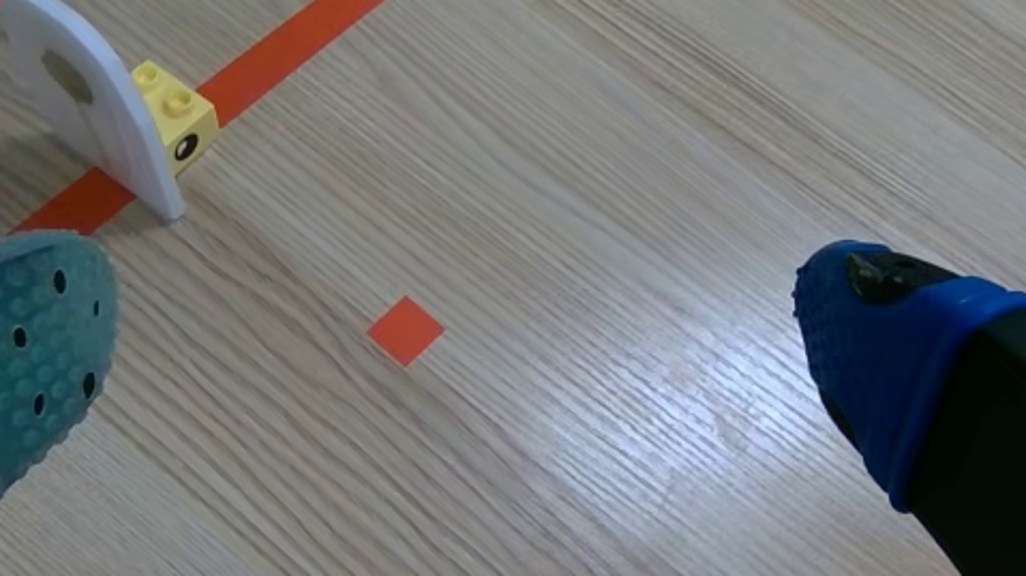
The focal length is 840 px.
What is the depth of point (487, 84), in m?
0.360
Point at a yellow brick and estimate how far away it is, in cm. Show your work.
Position in the image: (185, 114)
Edges: (163, 71), (198, 154)
Size in pixels = √((198 − 163)² + (154 − 71)²) = 90 px
True size ≈ 3.2 cm
Depth = focal length × true size / size in pixels = 840 × 3.2 / 90 = 29.9 cm
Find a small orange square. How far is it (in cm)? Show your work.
Position in the image: (403, 332)
Edges: (385, 350), (425, 311)
Size in pixels = √((425 − 385)² + (350 − 311)²) = 56 px
True size ≈ 2.0 cm
Depth = focal length × true size / size in pixels = 840 × 2.0 / 56 = 30.0 cm
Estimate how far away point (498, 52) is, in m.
0.369
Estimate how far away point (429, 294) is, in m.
0.315
